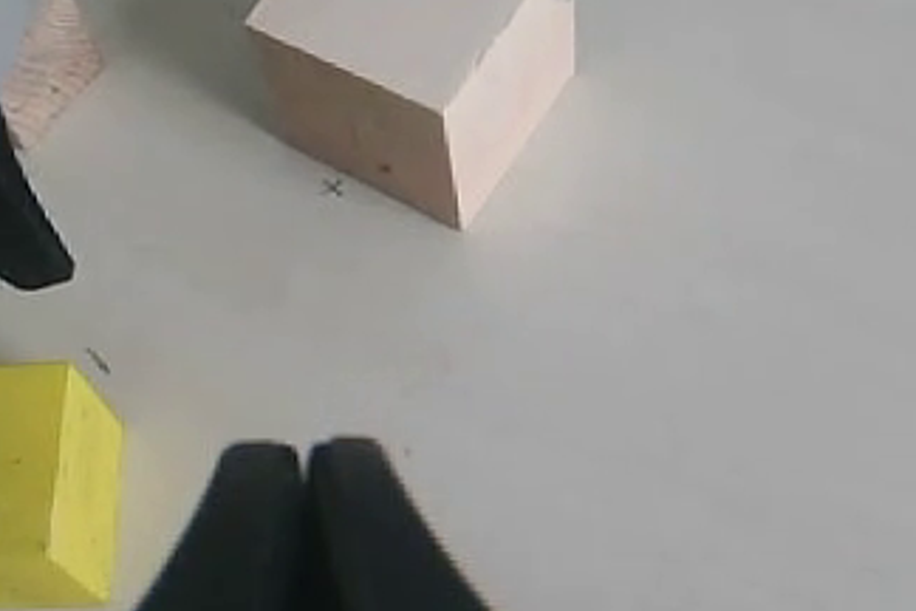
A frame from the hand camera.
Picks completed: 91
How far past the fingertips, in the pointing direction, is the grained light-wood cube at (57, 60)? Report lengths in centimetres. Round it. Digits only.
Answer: 42
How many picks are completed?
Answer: 91 picks
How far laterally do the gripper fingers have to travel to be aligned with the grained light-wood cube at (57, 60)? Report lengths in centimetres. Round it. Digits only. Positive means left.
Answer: 9
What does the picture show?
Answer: A dark two-fingered gripper is over a pale grey surface with a yellow block, a light wooden block and part of another wood-grained object.
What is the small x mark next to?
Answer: The light wooden block
